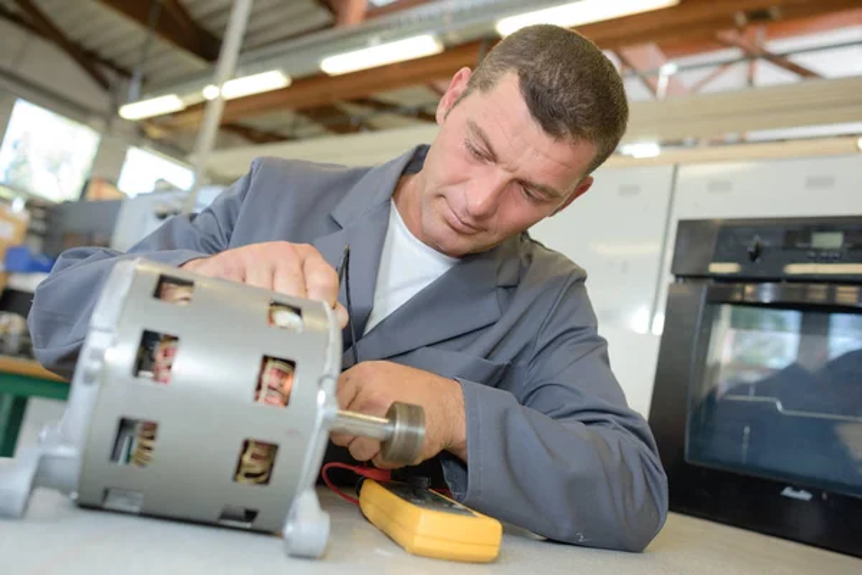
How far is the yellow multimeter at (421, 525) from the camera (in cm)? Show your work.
Edge pixels: (358, 494), (498, 555)
True size: about 13.0 cm
Apparent size = sqrt((498 - 358)^2 + (555 - 494)^2) = 153 px
Focal length: about 710 px
Distance from the camera = focal length * true size / apparent size = 710 * 13.0 / 153 = 60.3 cm
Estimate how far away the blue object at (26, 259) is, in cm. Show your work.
Edge pixels: (3, 261), (54, 261)
True size: about 21.1 cm
Apparent size = 54 - 3 = 51 px
Distance from the camera = focal length * true size / apparent size = 710 * 21.1 / 51 = 293.7 cm
